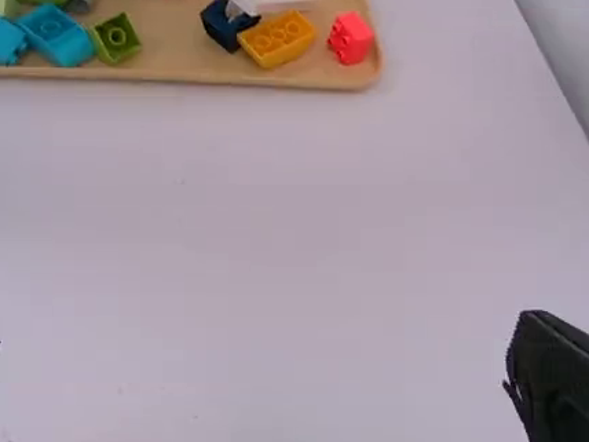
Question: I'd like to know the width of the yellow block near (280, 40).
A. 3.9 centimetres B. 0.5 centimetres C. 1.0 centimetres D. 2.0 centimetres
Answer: A. 3.9 centimetres

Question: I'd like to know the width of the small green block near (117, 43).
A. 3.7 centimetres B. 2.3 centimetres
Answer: A. 3.7 centimetres

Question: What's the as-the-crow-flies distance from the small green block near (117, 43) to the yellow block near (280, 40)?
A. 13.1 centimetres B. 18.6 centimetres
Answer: A. 13.1 centimetres

